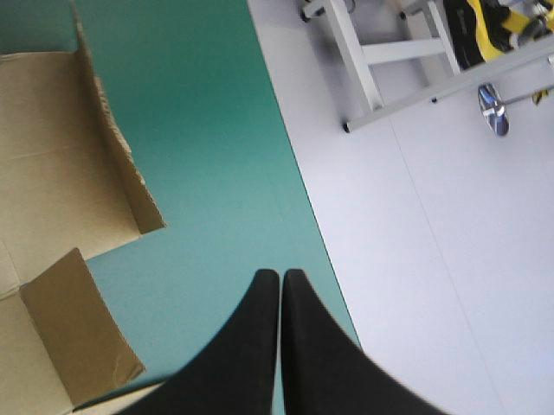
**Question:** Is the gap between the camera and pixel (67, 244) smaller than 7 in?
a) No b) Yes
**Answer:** a

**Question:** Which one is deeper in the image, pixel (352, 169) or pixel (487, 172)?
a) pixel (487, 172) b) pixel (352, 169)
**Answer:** a

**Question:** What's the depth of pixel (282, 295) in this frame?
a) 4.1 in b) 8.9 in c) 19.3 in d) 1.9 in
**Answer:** a

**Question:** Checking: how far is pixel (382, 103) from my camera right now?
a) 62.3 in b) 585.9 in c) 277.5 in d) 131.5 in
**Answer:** a

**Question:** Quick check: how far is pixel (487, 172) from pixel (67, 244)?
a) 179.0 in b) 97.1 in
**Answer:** b

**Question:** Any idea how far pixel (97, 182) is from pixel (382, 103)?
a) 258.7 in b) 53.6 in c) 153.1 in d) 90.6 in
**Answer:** b

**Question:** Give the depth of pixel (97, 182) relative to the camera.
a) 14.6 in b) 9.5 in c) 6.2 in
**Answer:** a

